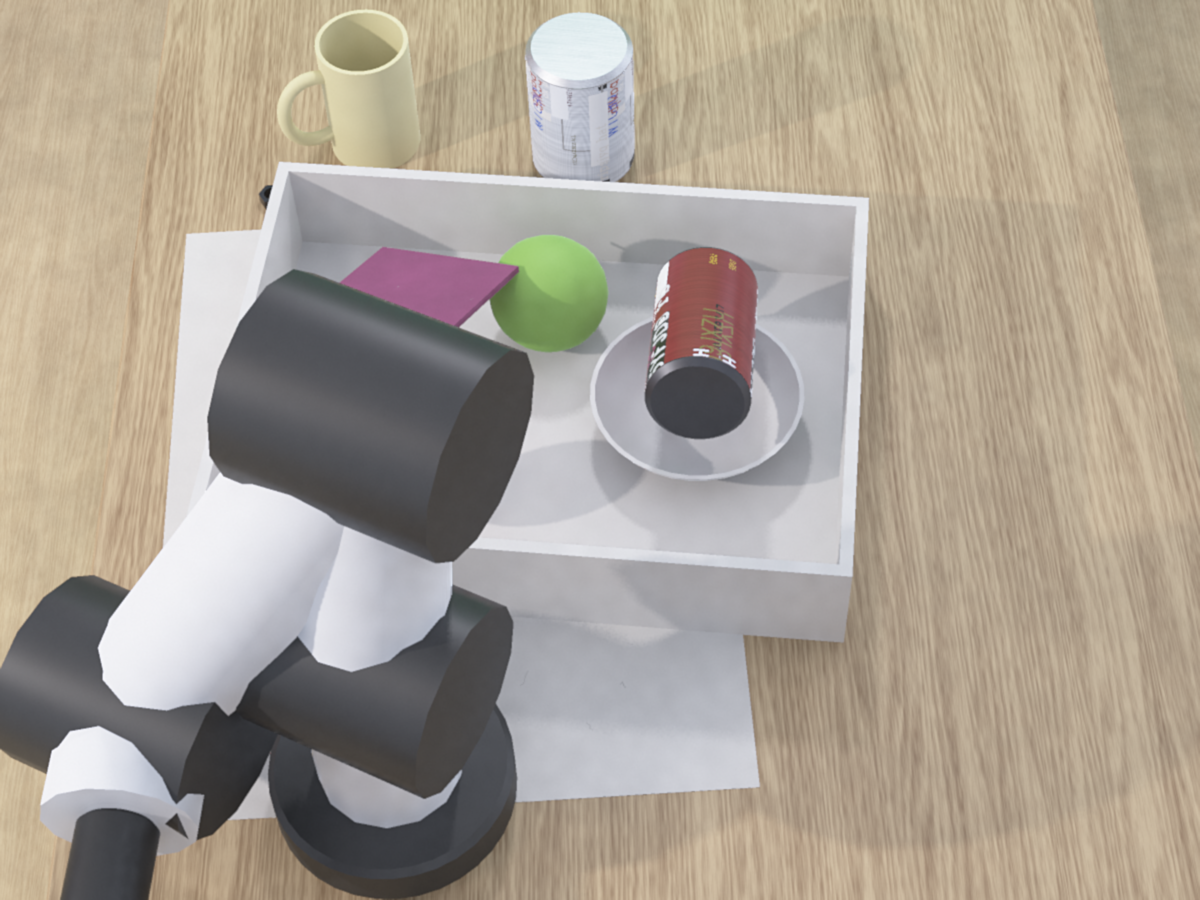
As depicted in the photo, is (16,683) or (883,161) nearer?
(16,683)

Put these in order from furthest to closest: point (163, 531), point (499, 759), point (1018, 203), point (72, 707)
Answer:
1. point (1018, 203)
2. point (163, 531)
3. point (499, 759)
4. point (72, 707)

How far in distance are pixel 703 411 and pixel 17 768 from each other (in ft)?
3.417

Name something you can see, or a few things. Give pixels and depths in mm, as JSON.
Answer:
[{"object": "can", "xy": [702, 344], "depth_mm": 1314}]

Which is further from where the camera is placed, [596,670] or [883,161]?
[883,161]

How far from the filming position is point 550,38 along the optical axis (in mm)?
1483

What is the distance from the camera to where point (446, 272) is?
1.405 metres

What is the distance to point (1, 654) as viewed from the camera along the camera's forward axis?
7.102ft

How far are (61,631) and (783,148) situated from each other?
67.6 cm

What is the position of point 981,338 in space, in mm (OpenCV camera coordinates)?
(258, -76, 1460)

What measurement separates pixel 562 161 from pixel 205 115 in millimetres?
282

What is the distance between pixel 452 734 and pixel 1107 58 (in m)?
1.760

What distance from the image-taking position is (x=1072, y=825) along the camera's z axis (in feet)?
4.092

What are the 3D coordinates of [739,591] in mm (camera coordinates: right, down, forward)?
(83, 85, 1288)

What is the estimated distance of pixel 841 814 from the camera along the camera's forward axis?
1.255 m

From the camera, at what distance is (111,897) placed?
109.0cm

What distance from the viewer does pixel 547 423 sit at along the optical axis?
1422mm

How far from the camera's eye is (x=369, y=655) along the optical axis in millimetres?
1088
